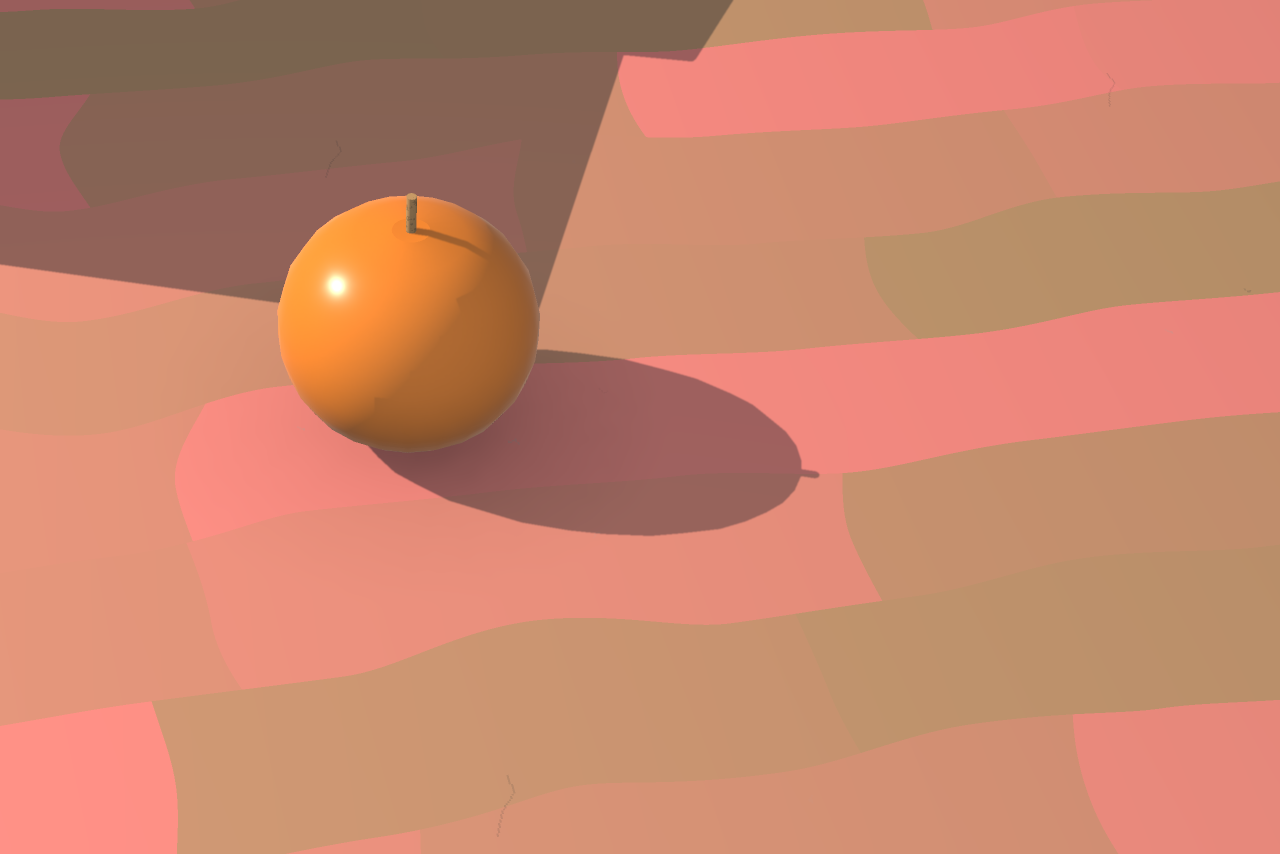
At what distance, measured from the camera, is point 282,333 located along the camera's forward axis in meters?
0.637

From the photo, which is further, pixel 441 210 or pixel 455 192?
pixel 455 192

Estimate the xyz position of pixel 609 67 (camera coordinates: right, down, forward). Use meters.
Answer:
(-0.009, -0.107, 0.786)

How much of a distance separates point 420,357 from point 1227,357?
0.227m

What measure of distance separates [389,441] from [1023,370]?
6.85 inches

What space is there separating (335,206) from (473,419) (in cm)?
11.8

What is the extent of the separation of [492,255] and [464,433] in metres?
0.044

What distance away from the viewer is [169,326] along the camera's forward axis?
0.687 meters

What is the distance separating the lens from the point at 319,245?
0.634 m

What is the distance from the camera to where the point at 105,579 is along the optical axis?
0.620 m

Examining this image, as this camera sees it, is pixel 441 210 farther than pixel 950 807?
Yes

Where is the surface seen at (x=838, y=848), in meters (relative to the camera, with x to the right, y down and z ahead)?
(0.043, 0.092, 0.577)

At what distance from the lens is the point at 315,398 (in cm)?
63.4

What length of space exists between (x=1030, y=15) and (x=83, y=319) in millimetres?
315

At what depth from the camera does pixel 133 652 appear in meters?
0.604

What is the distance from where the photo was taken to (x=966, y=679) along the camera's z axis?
617mm

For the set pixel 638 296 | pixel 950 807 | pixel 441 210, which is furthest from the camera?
pixel 638 296

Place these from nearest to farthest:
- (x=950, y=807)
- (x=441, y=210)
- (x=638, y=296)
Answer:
(x=950, y=807)
(x=441, y=210)
(x=638, y=296)

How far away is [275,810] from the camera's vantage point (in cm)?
57.4

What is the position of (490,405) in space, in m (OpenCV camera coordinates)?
(-0.036, -0.005, 0.636)

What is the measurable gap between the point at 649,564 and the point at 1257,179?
0.802ft

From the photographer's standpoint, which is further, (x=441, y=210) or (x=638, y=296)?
(x=638, y=296)

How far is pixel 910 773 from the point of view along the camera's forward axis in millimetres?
595
